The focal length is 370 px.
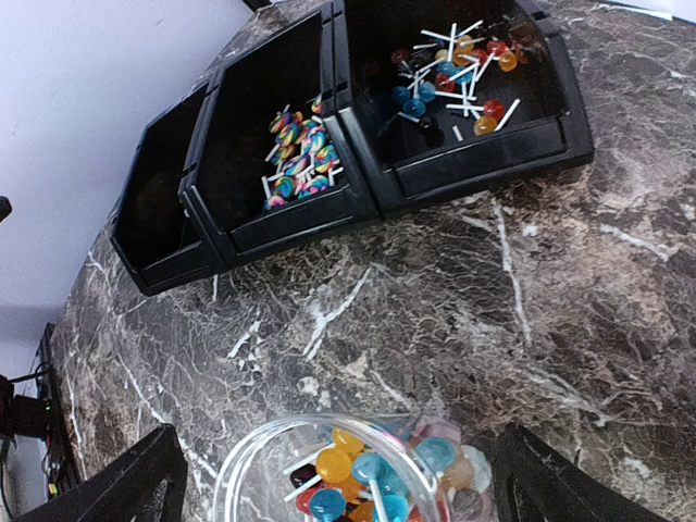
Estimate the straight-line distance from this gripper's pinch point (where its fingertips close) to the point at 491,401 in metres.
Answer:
0.11

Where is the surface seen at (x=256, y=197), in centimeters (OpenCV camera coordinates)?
(-6.6, -5.2, 29.2)

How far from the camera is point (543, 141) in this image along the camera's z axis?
16.0 cm

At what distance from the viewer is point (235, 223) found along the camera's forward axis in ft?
0.85

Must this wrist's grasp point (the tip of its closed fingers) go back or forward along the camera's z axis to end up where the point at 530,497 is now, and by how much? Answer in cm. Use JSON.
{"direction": "back", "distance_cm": 2.0}

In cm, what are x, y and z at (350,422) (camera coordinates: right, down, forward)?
(0.5, 6.3, 13.8)

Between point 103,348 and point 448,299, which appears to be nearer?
point 448,299

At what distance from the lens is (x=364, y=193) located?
20.0 centimetres

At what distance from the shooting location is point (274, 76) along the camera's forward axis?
302 mm

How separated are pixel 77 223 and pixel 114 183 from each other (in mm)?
98

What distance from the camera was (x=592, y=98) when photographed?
0.613ft

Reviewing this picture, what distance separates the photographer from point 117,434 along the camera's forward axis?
31.8 cm

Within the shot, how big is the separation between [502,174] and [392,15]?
163mm

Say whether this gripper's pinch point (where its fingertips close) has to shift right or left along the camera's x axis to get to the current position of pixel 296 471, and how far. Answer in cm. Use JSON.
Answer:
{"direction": "left", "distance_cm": 1.8}

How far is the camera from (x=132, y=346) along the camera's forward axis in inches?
13.90

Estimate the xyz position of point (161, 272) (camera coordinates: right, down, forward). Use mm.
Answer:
(-150, 9, 293)

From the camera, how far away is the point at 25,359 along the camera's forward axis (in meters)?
0.54

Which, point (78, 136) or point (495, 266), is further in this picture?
point (78, 136)

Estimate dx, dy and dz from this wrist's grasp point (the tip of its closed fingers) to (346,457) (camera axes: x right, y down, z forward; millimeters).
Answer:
(3, 25, 40)

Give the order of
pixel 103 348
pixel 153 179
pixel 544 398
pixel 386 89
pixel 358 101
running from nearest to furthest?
1. pixel 544 398
2. pixel 358 101
3. pixel 386 89
4. pixel 153 179
5. pixel 103 348

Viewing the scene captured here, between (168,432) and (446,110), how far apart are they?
0.821 ft

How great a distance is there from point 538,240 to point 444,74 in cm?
13.8

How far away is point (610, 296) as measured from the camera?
151 mm

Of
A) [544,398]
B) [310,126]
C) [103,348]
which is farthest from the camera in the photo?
[103,348]

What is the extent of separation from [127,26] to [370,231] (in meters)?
0.56

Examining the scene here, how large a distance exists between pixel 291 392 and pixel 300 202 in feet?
0.39

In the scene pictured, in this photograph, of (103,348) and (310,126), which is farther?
(103,348)
